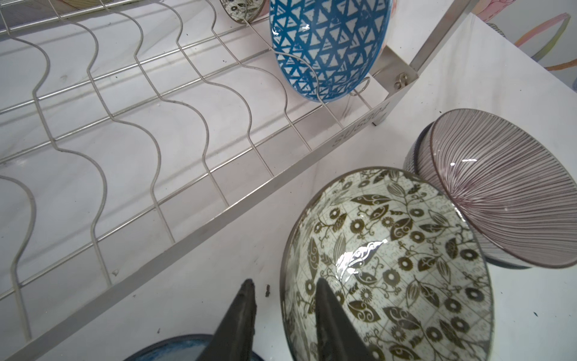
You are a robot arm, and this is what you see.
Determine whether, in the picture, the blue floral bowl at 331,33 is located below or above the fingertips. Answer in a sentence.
In the picture, the blue floral bowl at 331,33 is above the fingertips.
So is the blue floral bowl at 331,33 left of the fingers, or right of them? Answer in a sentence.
Relative to the gripper, the blue floral bowl at 331,33 is on the right.
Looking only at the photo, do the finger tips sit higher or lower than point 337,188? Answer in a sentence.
The finger tips are lower in the photo.
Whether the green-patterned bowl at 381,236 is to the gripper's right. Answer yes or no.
Yes.
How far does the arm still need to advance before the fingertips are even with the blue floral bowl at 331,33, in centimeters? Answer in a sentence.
Looking down the gripper's axis, the fingertips are behind the blue floral bowl at 331,33 by 14.0 cm.
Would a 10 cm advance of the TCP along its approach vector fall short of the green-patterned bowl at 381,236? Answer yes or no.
No.
